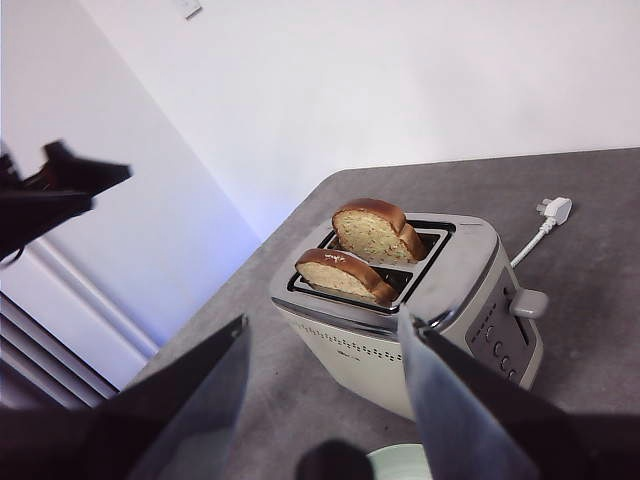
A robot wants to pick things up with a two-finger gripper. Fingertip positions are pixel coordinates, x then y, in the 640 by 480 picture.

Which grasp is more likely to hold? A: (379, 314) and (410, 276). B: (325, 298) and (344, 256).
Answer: B

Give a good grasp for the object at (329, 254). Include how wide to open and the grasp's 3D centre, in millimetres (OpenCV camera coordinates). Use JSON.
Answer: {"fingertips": [[311, 295], [363, 256]], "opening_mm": 64, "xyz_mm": [9, 36, 441]}

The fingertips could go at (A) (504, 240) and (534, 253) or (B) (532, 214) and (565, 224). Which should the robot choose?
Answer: B

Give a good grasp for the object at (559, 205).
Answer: [[523, 232], [588, 206]]

